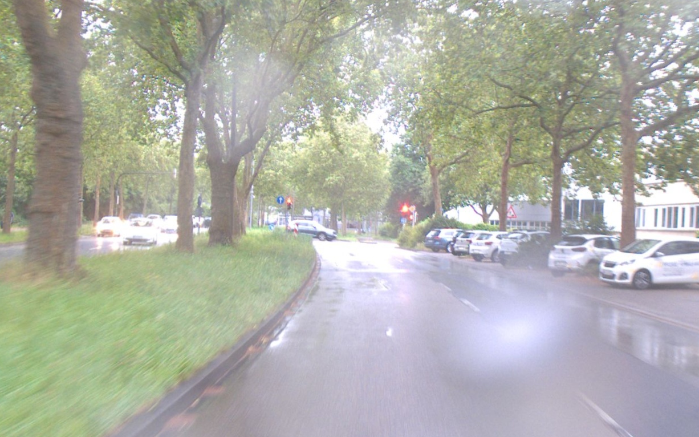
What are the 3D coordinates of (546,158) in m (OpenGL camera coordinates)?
(10.16, 2.97, -46.82)

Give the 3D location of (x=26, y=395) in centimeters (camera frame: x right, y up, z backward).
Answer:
(-212, -111, -627)

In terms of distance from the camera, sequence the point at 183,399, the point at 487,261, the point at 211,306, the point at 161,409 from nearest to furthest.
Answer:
the point at 161,409, the point at 183,399, the point at 211,306, the point at 487,261

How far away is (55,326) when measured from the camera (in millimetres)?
8592

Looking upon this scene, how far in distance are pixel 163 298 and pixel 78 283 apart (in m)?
2.44

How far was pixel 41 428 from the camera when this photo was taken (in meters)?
5.76

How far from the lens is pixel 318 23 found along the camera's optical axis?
31070 mm

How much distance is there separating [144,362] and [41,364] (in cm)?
87

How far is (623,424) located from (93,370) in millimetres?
4375

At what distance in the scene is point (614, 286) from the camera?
23.8m

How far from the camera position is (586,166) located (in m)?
42.6

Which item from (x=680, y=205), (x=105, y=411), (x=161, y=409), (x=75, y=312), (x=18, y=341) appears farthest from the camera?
(x=680, y=205)

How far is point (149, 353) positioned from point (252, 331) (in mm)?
3898

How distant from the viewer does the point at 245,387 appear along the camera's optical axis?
8905mm

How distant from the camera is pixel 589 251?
29464 millimetres

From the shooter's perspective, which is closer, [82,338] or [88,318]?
[82,338]

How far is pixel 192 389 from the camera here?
8.27 metres

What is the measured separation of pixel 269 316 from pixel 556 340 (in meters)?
4.17

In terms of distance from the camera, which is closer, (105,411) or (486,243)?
(105,411)

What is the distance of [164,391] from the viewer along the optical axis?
7476 millimetres

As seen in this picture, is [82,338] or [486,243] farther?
[486,243]

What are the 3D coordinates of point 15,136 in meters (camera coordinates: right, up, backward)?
(-18.44, 4.32, -53.07)

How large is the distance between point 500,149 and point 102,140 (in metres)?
30.2
